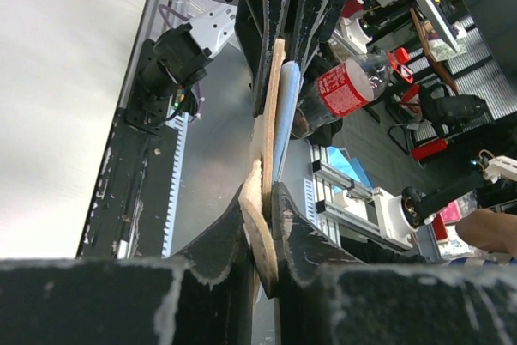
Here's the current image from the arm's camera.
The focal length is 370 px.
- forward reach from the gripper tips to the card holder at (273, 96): 0.018 m.
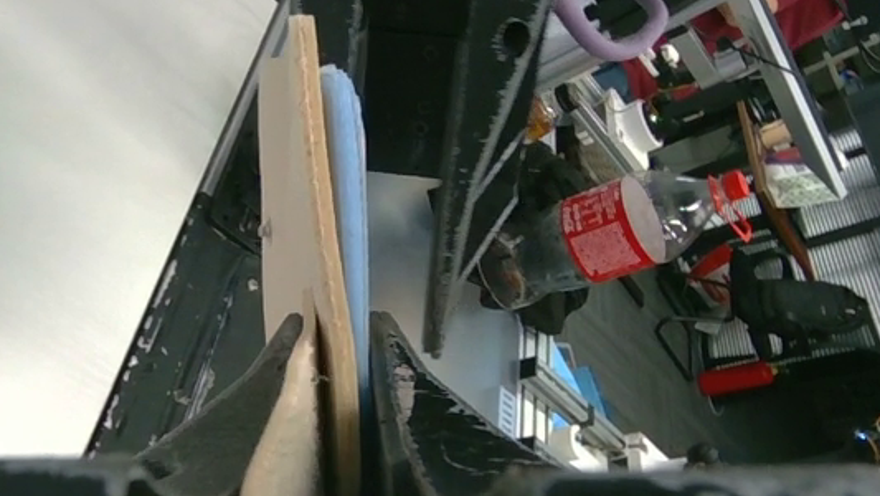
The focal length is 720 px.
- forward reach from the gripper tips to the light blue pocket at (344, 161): 0.008 m.
